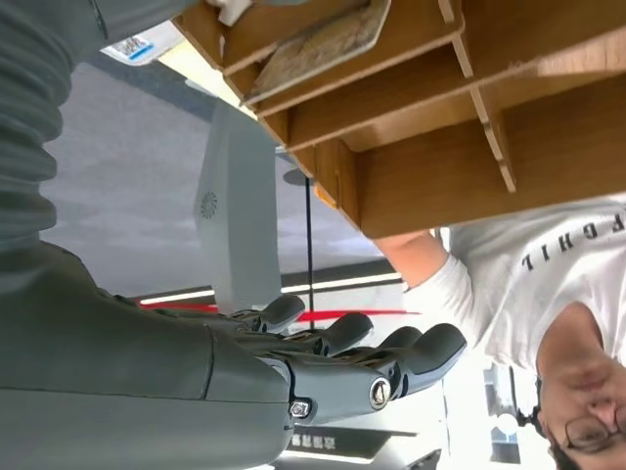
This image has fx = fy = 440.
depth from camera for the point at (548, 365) 67.2 centimetres
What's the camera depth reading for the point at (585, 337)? 65.8 centimetres
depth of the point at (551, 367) 66.8 centimetres
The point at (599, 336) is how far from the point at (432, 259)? 29.9 centimetres
